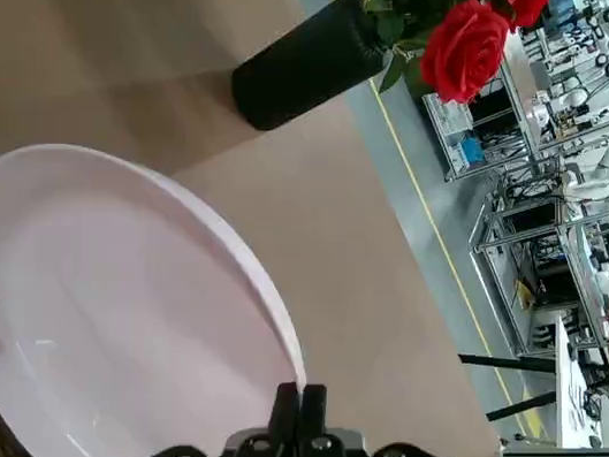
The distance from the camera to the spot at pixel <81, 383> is 21.7 cm.
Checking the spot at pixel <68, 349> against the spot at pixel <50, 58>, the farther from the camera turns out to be the spot at pixel <50, 58>.
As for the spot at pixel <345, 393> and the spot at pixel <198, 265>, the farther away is the spot at pixel <345, 393>.
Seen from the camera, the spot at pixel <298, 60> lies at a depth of 53.4 cm.
